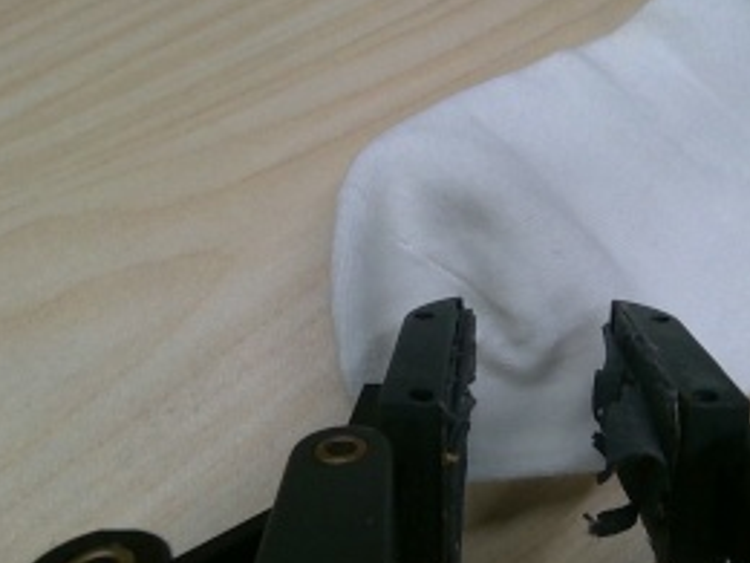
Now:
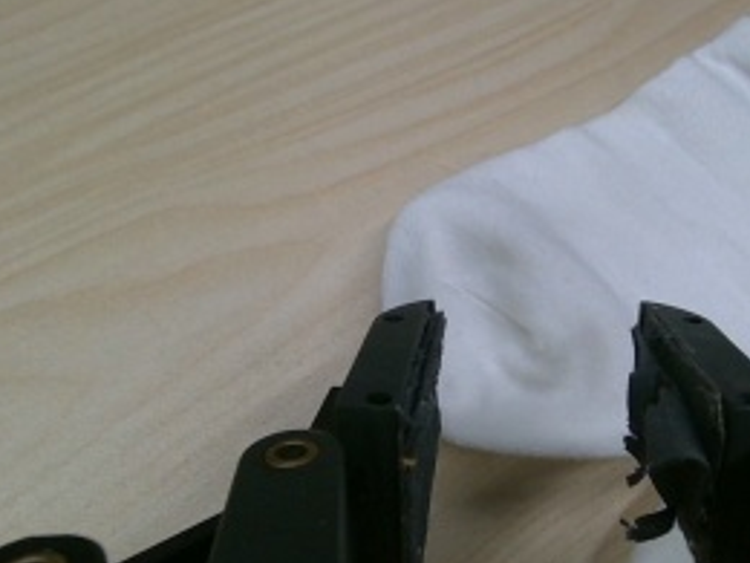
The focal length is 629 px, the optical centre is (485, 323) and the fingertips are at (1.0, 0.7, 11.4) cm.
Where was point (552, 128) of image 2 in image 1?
[543, 51]
